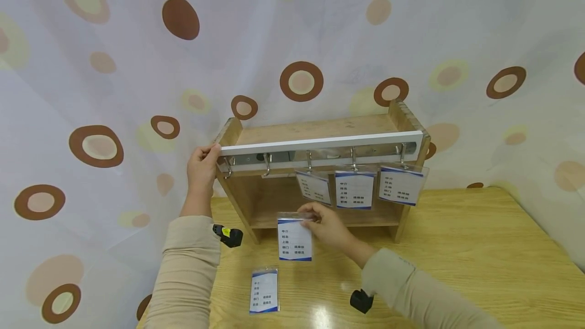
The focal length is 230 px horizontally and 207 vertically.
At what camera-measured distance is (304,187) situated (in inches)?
18.51

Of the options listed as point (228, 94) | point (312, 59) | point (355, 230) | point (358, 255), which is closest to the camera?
point (358, 255)

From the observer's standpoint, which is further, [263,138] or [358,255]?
[263,138]

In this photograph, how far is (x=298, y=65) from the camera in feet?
1.658

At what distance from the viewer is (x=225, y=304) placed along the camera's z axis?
54.4 cm

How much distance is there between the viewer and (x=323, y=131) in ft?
1.719

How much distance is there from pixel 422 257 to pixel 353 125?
1.298ft

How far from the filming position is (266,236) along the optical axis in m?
0.679

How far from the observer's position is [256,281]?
57.9cm

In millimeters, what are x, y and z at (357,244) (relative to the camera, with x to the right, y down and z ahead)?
(113, 141, 366)

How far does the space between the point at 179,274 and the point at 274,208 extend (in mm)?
385

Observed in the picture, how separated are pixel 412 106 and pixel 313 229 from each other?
0.397 metres

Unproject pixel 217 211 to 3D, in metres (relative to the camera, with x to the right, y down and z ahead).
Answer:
(-0.248, 0.179, 0.803)

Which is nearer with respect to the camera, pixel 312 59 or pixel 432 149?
pixel 312 59

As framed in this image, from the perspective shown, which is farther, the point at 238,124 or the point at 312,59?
the point at 238,124

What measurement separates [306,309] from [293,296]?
4.2cm

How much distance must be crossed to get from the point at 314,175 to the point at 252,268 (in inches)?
15.09

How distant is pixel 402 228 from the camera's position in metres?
0.544

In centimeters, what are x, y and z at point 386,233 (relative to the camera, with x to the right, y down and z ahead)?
(27.7, 20.9, 62.9)

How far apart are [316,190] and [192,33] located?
42.8cm

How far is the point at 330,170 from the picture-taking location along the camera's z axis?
0.424 m

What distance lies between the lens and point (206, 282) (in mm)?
305

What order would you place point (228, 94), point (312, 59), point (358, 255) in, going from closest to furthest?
point (358, 255) → point (312, 59) → point (228, 94)
